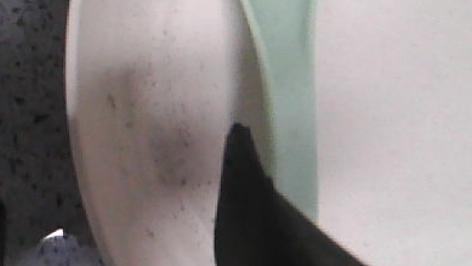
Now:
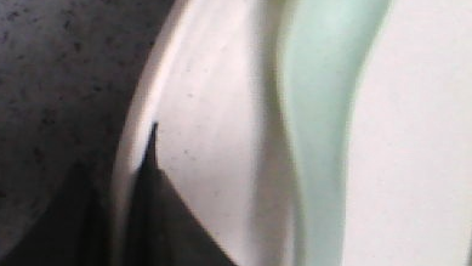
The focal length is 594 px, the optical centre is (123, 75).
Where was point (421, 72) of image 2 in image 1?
out of view
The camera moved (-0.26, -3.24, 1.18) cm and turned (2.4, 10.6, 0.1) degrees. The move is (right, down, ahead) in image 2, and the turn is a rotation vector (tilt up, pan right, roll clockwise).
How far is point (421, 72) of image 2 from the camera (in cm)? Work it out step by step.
Same point in image 1: out of view, so can't triangulate
Depth by eye ≈ 19.3 cm
